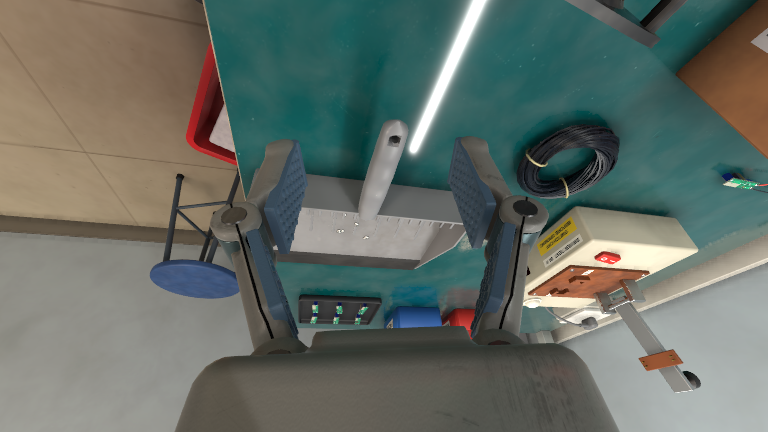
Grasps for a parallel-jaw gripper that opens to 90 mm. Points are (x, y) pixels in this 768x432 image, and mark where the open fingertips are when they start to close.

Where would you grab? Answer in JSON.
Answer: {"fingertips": [[509, 185], [547, 167]]}

